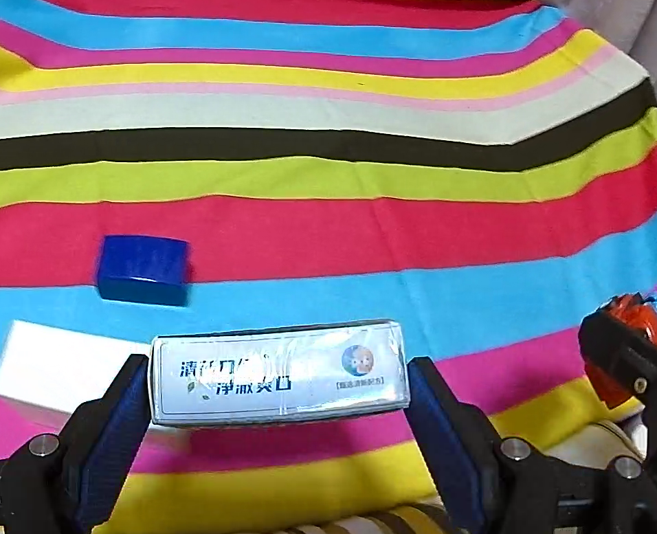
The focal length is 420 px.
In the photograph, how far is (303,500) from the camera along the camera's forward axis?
6.77 inches

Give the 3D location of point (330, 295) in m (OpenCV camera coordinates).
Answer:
(0.001, 0.017, 0.249)

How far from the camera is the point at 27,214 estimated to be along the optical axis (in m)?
0.224

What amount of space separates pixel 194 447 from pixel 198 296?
8.5cm

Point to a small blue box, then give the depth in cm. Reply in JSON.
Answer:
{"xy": [143, 269], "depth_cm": 19.9}

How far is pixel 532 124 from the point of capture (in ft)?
1.416

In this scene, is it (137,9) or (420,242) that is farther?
(137,9)

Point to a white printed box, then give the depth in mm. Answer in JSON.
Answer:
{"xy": [278, 374], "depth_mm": 106}

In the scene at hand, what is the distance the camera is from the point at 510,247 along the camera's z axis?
0.322 m

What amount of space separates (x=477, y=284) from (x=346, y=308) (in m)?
0.103

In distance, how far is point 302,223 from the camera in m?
0.279

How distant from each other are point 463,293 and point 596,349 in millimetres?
148

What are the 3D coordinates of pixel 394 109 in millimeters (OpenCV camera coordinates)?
(72, -161, 414)

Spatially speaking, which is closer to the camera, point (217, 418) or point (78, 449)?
point (78, 449)

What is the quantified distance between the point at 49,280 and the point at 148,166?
0.113 meters

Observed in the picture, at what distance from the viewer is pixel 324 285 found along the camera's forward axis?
0.252 m

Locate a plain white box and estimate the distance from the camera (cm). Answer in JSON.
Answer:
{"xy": [59, 374], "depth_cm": 13.9}

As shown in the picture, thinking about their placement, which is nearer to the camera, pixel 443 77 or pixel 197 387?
pixel 197 387

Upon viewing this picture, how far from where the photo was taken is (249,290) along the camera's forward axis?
0.236m

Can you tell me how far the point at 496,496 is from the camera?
66 millimetres

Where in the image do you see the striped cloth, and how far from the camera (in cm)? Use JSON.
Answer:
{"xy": [245, 103], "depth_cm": 35.6}

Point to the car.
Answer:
(649, 325)
